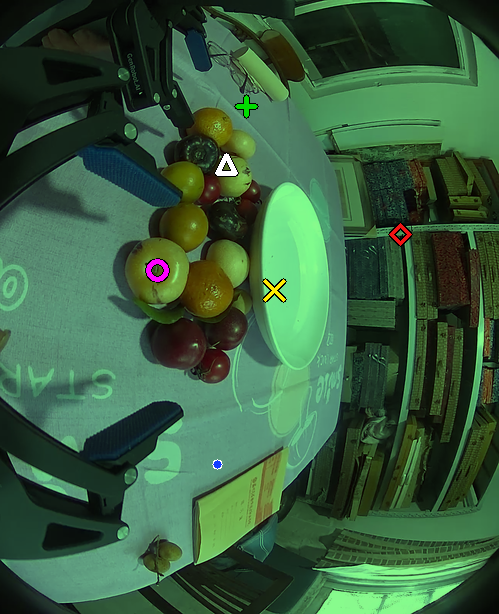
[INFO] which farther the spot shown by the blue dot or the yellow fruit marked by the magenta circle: the spot shown by the blue dot
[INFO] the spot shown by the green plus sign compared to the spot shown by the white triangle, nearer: the spot shown by the white triangle
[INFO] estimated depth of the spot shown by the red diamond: 1223 millimeters
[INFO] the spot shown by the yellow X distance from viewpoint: 303 millimeters
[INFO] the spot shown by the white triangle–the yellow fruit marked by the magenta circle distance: 130 millimeters
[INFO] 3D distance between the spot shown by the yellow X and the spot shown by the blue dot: 228 millimeters
